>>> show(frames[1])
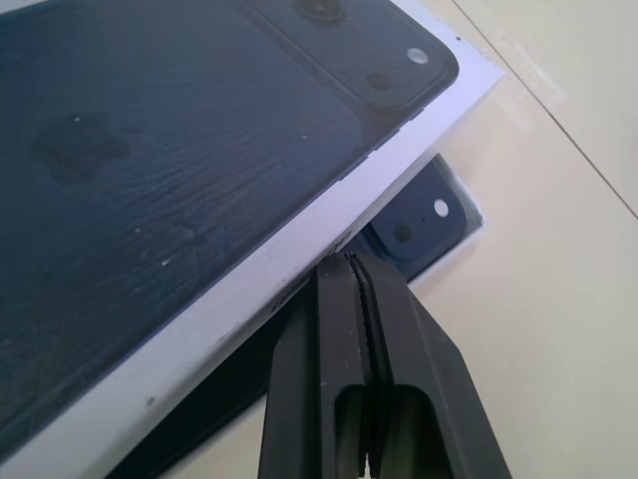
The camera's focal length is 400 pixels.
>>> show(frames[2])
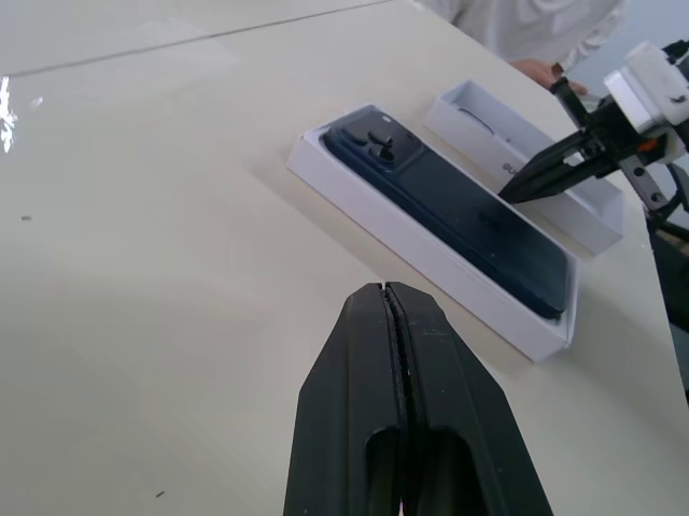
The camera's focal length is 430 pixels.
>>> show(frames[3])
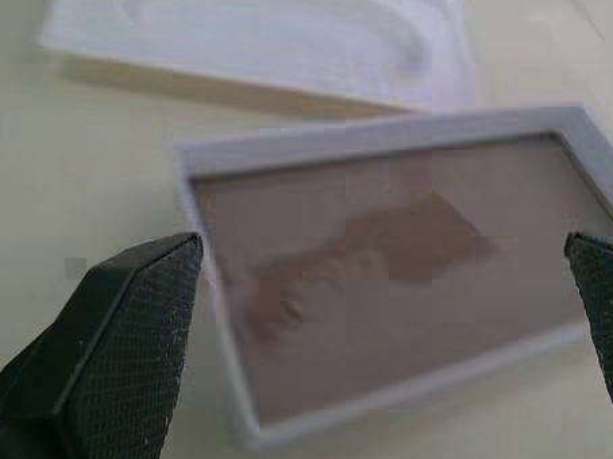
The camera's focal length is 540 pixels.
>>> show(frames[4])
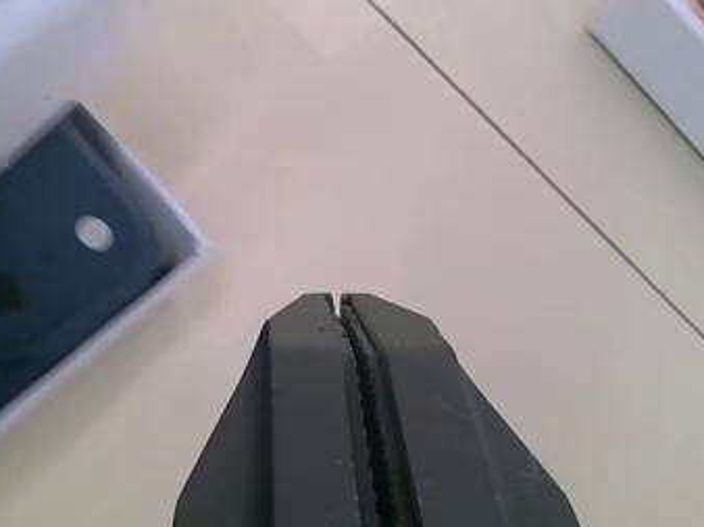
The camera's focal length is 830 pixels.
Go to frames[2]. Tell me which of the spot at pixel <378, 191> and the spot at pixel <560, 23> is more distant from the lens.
The spot at pixel <560, 23>.
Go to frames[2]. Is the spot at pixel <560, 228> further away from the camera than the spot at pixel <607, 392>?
Yep.
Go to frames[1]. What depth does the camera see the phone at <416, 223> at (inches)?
Approx. 5.4 inches.
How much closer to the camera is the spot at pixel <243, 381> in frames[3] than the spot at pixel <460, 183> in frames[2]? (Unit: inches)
4.8 inches.
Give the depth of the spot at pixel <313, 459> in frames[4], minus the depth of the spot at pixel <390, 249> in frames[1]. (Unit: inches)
-2.6 inches.
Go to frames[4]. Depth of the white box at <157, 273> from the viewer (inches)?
Approx. 6.0 inches.
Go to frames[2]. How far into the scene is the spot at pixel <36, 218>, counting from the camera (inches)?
Approx. 6.2 inches.
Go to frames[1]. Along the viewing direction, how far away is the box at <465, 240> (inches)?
Approx. 5.8 inches.
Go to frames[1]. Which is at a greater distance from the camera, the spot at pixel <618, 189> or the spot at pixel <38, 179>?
The spot at pixel <618, 189>.
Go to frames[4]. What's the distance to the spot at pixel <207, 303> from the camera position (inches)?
Approx. 7.1 inches.
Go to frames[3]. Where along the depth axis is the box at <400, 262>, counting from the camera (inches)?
Approx. 7.2 inches.
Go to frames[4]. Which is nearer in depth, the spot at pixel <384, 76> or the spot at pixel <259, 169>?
The spot at pixel <259, 169>.
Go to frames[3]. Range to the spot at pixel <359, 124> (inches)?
Approx. 7.9 inches.
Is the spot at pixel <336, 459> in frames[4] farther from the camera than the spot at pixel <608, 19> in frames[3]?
Nope.
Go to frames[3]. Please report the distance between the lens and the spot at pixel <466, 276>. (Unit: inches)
Approx. 7.3 inches.
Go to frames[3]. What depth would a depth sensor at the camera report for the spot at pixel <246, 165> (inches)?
Approx. 7.5 inches.
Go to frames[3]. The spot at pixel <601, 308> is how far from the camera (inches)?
Approx. 3.4 inches.
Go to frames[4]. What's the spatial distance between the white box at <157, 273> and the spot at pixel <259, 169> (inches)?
Approx. 2.4 inches.
